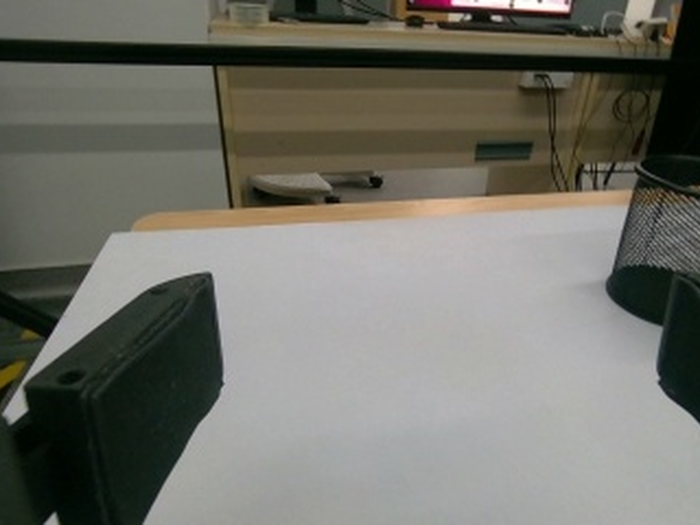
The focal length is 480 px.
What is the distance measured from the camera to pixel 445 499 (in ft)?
0.661

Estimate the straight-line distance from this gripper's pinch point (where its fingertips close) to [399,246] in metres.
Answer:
0.306

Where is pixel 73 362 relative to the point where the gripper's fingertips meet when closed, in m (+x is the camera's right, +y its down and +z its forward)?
(-0.056, 0.006, -0.046)

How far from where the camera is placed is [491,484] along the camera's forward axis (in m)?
0.207

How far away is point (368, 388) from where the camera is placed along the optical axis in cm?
26.1

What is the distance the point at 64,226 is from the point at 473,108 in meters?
1.269

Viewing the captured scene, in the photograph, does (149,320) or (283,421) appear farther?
(283,421)

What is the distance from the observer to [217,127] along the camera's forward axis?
4.459 feet

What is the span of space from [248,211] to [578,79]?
139.4cm

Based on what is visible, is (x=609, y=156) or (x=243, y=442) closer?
(x=243, y=442)

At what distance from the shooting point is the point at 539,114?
1550 mm

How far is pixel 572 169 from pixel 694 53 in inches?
19.51

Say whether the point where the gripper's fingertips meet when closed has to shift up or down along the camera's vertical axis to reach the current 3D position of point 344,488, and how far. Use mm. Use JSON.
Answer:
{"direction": "down", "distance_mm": 91}

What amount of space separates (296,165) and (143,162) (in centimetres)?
42.9

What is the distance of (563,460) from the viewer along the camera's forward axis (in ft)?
0.711

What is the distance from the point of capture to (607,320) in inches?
12.49

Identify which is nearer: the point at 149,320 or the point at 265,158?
the point at 149,320

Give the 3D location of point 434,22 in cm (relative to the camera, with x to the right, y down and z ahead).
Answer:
(29.3, -83.0, 162.1)

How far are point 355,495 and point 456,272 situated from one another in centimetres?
21.2

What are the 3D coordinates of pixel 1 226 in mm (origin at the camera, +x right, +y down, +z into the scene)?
(-951, -99, 1372)

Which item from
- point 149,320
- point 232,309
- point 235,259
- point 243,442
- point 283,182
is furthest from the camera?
point 283,182

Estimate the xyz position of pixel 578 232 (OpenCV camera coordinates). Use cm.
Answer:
(22.3, -2.9, 44.6)

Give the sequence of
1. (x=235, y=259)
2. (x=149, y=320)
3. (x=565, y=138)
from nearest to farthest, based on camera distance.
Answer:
1. (x=149, y=320)
2. (x=235, y=259)
3. (x=565, y=138)

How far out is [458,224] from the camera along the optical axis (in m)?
0.460

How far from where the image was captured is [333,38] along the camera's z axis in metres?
1.280

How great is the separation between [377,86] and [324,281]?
1.185 meters

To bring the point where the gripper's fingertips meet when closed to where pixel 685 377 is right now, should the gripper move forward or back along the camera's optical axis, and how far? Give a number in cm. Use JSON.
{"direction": "back", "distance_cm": 3.0}
